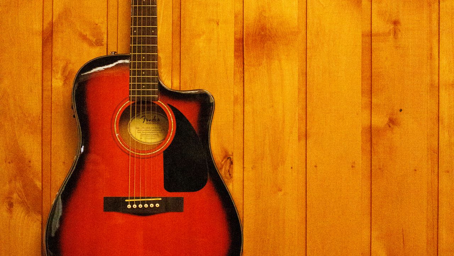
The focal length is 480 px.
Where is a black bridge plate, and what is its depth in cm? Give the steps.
Pixel: (143, 210)
Opposite edges: (104, 205), (182, 205)
Apparent span = 182 - 104 = 78 px
True span ≈ 15.6 cm
Depth = focal length * true span / apparent span = 480 * 15.6 / 78 = 96.0 cm
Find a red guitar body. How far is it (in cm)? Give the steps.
Pixel: (146, 176)
Opposite edges: (82, 68), (181, 254)
Apparent span = sqrt((181 - 82)^2 + (254 - 68)^2) = 211 px
True span ≈ 42.2 cm
Depth = focal length * true span / apparent span = 480 * 42.2 / 211 = 96.0 cm
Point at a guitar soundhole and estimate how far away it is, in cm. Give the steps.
Pixel: (143, 127)
Opposite edges: (114, 129), (174, 124)
Apparent span = sqrt((174 - 114)^2 + (129 - 124)^2) = 60 px
True span ≈ 12.4 cm
Depth = focal length * true span / apparent span = 480 * 12.4 / 60 = 99.2 cm
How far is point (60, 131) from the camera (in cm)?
106.9
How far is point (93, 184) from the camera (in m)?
0.948
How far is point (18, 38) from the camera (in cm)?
107.5
